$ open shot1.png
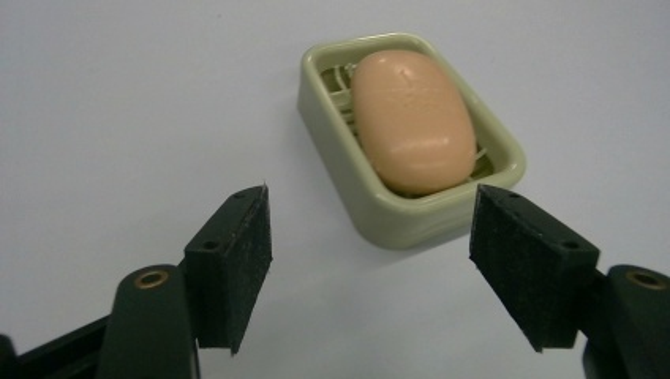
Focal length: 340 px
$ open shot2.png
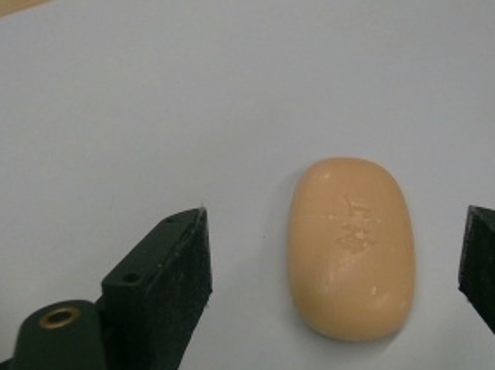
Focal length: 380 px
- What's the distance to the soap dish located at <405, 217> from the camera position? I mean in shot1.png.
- About 0.145 meters from the camera.
